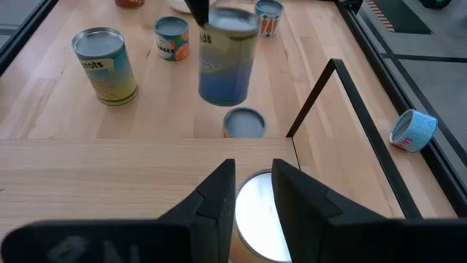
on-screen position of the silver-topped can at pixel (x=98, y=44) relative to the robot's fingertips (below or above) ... above
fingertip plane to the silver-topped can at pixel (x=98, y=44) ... 25.3 centimetres
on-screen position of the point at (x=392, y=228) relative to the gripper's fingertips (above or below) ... below
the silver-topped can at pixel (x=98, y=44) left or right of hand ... left
